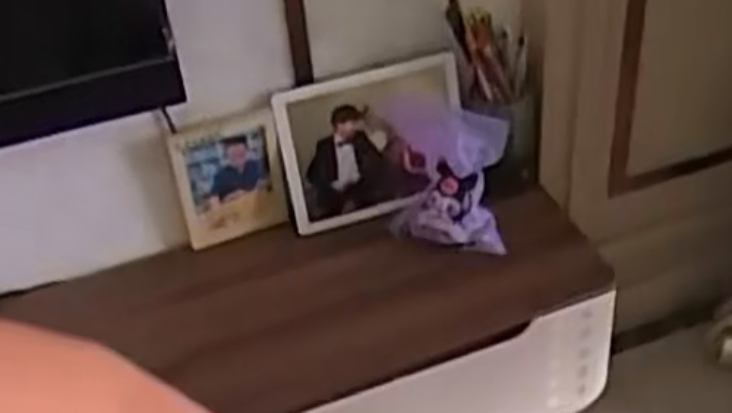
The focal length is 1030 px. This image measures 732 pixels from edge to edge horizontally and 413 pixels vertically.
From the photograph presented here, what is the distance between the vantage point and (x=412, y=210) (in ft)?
5.045

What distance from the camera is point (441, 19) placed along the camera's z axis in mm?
1508

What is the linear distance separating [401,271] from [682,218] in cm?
67.7

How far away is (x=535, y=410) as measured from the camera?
5.058ft

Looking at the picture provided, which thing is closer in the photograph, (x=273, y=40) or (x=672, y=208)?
(x=273, y=40)

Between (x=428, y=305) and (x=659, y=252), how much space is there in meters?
0.665

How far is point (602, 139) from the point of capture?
2.030 m

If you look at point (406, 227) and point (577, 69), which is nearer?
point (406, 227)

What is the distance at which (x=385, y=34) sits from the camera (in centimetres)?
155.8

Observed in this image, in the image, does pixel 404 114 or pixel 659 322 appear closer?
pixel 404 114

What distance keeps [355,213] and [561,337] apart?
1.187 ft

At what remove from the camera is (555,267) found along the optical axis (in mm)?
1461

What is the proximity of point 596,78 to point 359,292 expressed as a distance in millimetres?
808

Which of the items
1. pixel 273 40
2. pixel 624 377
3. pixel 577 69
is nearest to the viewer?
pixel 273 40

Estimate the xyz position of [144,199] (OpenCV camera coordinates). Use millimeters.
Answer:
(-327, -9, 1532)

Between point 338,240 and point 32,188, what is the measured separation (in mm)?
448

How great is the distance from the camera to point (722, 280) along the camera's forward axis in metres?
1.970

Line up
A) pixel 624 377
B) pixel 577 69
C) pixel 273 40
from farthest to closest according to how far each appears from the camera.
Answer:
1. pixel 577 69
2. pixel 624 377
3. pixel 273 40

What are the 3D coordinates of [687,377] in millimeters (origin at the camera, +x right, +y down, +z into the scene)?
(576, 305, 1814)

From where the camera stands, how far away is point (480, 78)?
4.924 ft

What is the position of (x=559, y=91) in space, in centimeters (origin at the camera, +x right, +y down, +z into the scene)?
(38.4, -22.6, 203.9)

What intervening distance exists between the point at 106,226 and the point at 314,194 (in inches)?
12.28

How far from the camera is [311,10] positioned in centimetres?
143.9
